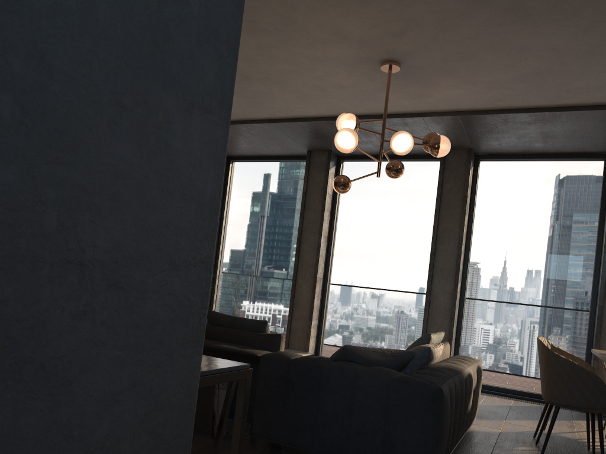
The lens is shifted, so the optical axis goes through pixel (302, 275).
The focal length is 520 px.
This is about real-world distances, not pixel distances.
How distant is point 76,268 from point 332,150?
7030 mm

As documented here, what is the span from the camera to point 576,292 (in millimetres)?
6191

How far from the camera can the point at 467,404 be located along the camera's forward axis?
3.62m

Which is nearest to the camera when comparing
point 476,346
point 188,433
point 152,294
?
point 152,294

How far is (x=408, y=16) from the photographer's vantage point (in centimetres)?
379

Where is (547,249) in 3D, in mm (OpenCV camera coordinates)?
(2977, -313, 6358)

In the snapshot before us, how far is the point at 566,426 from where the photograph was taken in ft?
16.3

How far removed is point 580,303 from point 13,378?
668 cm

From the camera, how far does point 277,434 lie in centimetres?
313

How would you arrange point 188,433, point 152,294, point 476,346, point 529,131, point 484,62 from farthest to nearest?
point 476,346 > point 529,131 > point 484,62 > point 188,433 > point 152,294

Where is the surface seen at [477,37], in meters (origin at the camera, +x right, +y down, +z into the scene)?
(1.32, -1.80, 3.96)

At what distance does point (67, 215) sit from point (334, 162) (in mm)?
7127

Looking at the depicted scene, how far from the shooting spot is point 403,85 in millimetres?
4994

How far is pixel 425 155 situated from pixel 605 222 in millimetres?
2320

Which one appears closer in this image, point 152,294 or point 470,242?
point 152,294

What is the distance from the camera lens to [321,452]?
3.01m

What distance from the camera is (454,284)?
653cm

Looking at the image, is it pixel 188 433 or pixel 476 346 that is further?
pixel 476 346

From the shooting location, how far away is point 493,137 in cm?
604

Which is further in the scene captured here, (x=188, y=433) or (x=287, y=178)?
(x=287, y=178)

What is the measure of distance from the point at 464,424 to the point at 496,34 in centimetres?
286

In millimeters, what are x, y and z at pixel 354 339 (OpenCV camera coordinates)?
(716, 899, 7312)

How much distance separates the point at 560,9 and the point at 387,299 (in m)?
4.26
